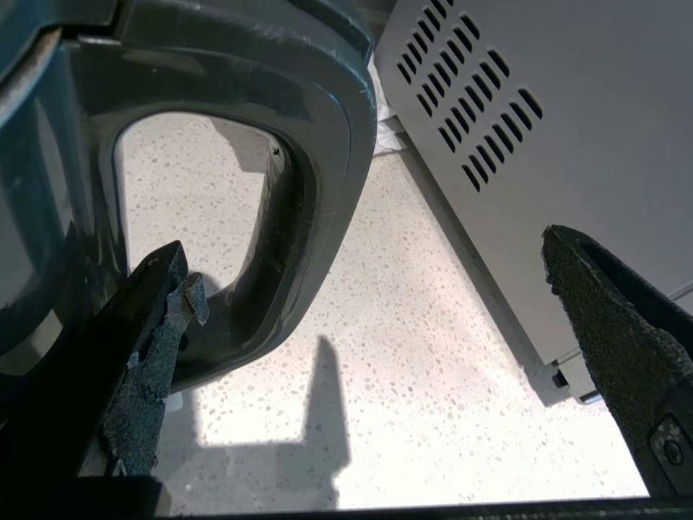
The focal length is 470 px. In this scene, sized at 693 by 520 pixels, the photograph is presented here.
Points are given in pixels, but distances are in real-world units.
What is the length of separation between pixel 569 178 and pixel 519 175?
35 mm

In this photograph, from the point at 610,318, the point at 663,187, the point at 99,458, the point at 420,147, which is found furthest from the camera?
the point at 420,147

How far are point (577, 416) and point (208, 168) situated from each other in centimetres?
31.3

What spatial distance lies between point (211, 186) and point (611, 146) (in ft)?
0.809

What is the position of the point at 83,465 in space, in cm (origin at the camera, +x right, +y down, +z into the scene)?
(-3.4, 2.7, 6.0)

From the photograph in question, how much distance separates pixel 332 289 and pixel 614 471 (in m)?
0.226

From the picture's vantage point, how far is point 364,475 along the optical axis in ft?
0.808

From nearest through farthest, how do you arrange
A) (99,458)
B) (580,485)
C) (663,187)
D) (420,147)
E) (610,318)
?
(99,458), (610,318), (663,187), (580,485), (420,147)

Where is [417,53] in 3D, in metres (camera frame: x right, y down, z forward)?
(0.054, -0.159, 0.357)

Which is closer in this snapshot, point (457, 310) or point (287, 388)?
point (287, 388)

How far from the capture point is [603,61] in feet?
0.801

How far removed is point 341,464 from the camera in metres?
0.245

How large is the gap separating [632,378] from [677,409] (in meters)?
0.012

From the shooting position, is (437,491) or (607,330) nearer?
(607,330)

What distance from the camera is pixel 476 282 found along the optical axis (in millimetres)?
363

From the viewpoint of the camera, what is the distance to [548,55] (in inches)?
10.59

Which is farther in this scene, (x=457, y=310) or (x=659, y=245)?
(x=457, y=310)

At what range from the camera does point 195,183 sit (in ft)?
1.043

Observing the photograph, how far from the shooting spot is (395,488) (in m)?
0.250

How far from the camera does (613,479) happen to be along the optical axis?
30.8 centimetres

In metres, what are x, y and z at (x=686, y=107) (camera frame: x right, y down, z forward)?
(0.157, -0.071, 0.216)

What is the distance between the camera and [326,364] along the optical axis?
275 mm

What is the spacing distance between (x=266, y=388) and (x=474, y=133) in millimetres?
220
